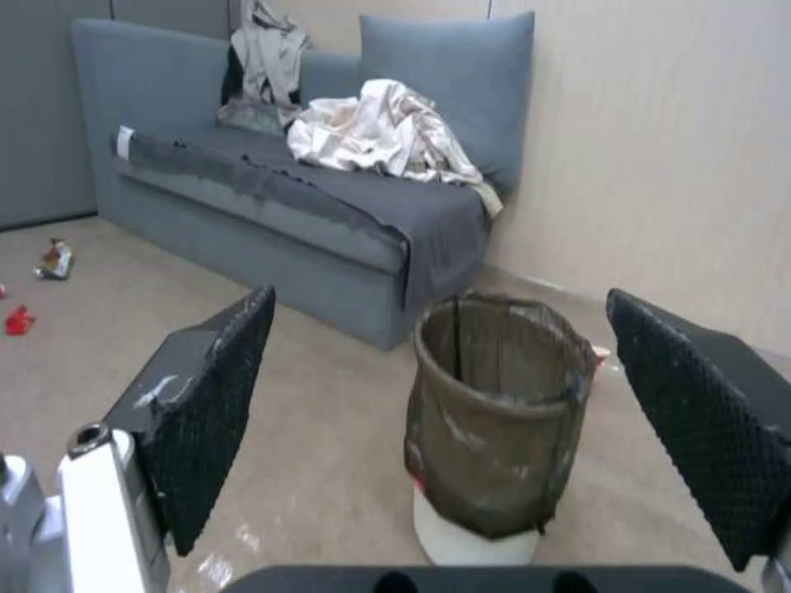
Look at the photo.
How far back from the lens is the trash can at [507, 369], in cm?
66.5 centimetres.

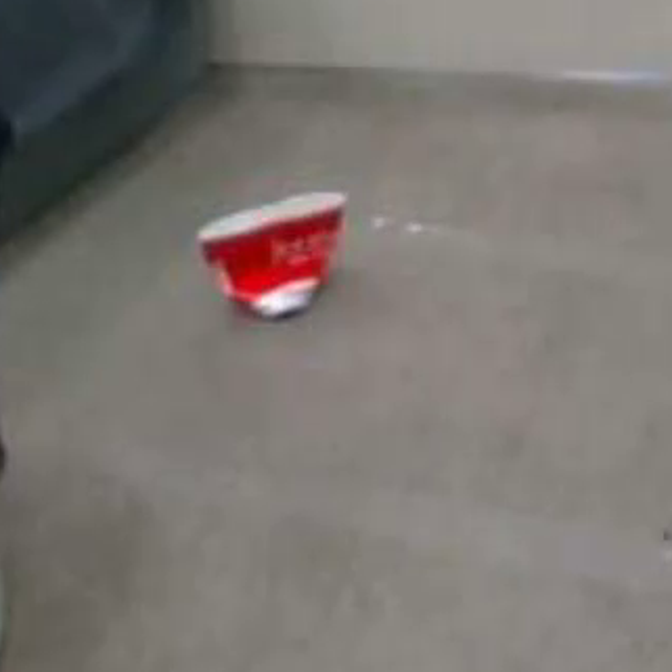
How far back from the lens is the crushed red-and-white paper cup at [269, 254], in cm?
108.0 centimetres.

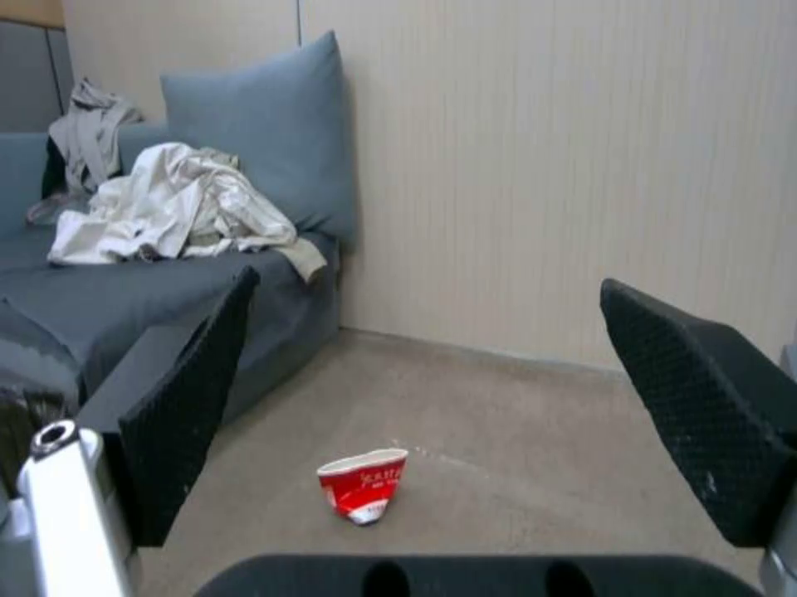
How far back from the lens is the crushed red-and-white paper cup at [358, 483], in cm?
70.7 centimetres.

